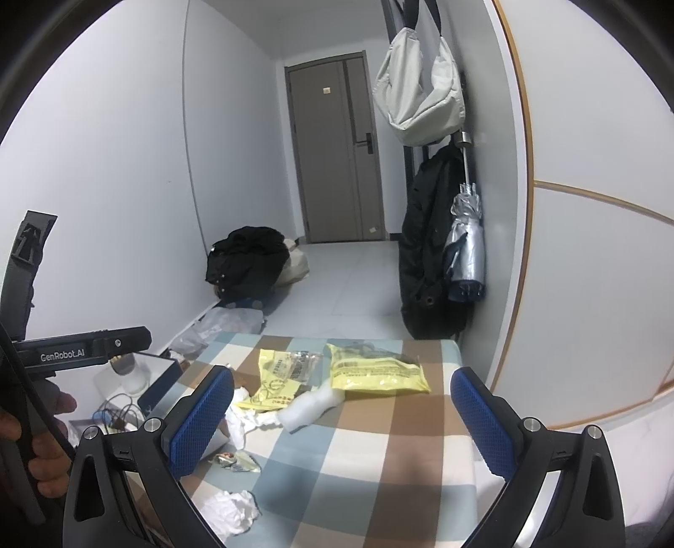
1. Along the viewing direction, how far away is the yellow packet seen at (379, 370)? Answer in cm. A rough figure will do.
Around 31 centimetres.
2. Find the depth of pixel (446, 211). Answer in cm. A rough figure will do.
48 centimetres or so.
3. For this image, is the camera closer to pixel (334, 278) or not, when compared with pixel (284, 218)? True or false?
true
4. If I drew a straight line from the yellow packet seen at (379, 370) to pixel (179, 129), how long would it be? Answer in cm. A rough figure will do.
Somewhere around 157 centimetres.
